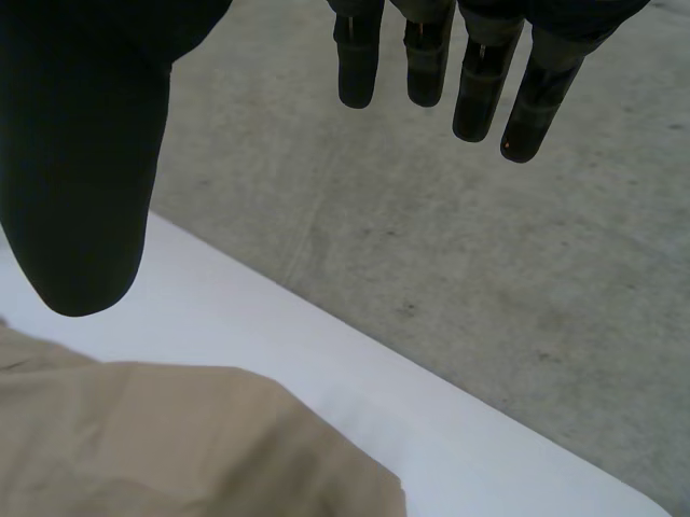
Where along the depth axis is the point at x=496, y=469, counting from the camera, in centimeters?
Somewhere near 54.1 centimeters.
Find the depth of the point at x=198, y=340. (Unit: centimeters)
56.1 centimeters from the camera.
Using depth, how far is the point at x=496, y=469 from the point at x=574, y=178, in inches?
Around 15.5 inches.
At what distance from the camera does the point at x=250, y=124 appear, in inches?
I'd estimate 28.2 inches.
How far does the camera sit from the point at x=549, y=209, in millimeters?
Roughly 578 millimeters from the viewpoint.
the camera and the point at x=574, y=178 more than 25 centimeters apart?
yes
